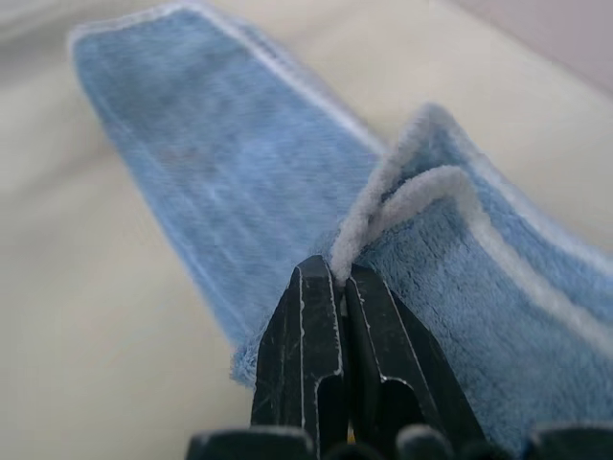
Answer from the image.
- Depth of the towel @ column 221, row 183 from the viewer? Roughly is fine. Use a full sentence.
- The estimated depth of the towel @ column 221, row 183 from the camera is 7 inches.
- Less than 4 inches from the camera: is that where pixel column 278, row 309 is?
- yep
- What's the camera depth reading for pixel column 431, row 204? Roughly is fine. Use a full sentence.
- Relative to the camera, pixel column 431, row 204 sits at a depth of 4 inches.
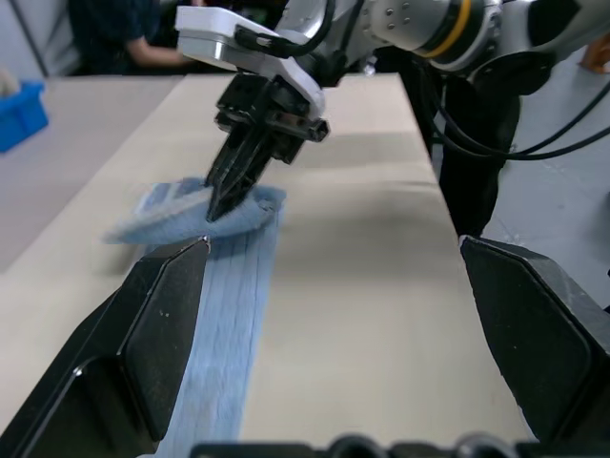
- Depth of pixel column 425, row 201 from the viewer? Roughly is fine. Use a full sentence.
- The estimated depth of pixel column 425, row 201 from the camera is 14 inches.
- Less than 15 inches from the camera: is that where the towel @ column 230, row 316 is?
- yep
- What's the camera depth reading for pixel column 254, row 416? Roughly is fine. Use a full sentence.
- Relative to the camera, pixel column 254, row 416 sits at a depth of 8 inches.
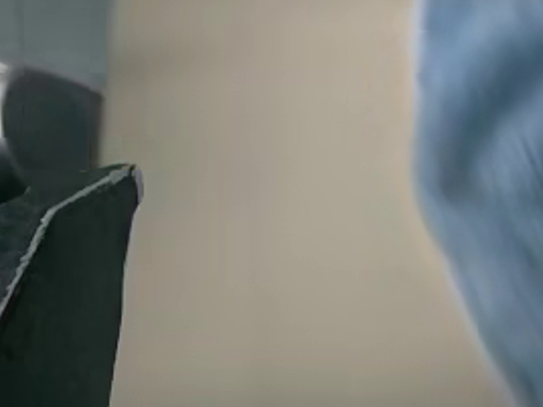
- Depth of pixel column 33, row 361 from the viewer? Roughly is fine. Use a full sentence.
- The estimated depth of pixel column 33, row 361 from the camera is 3 inches.
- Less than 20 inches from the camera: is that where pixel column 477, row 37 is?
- yep
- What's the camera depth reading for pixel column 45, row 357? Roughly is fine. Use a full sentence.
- Relative to the camera, pixel column 45, row 357 sits at a depth of 3 inches.
